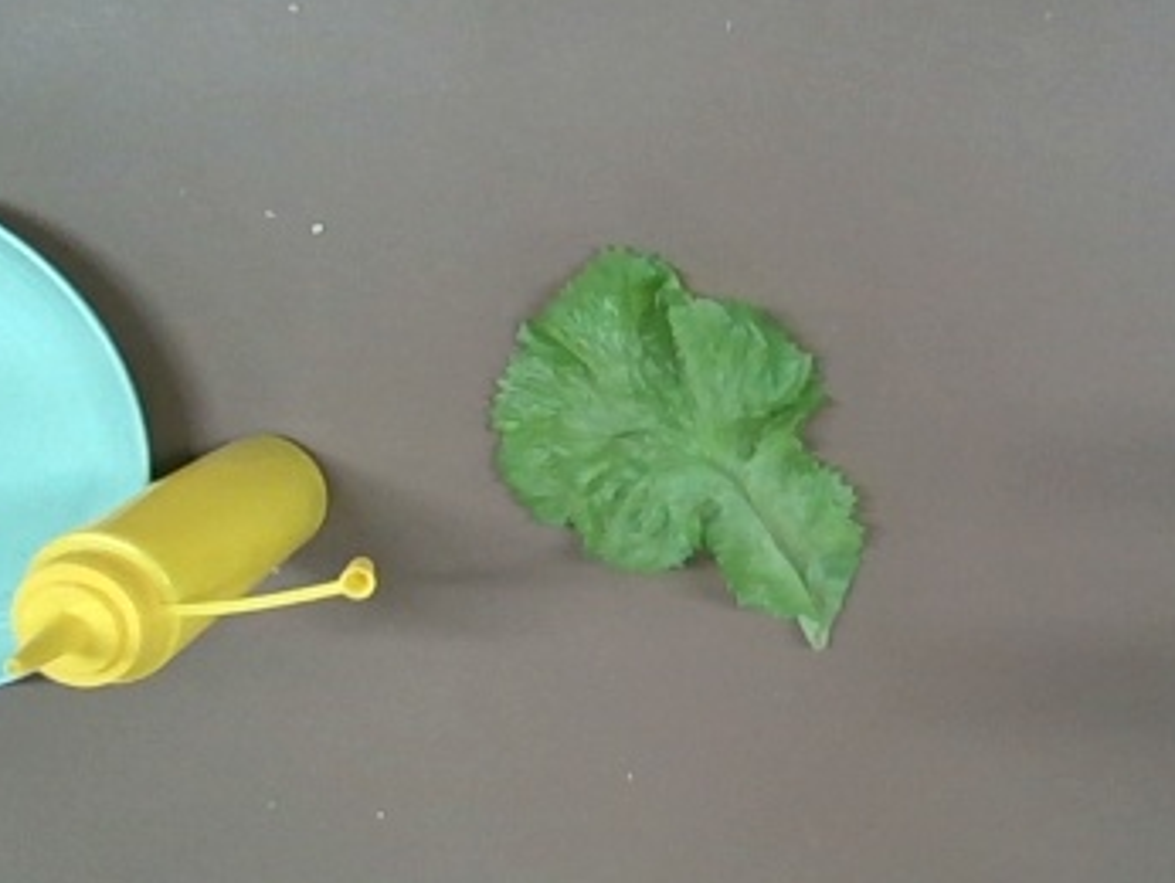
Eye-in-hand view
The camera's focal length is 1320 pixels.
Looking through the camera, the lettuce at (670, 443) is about 50 cm away.
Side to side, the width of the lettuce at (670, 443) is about 15 cm.
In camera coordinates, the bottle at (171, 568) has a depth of 38 cm.
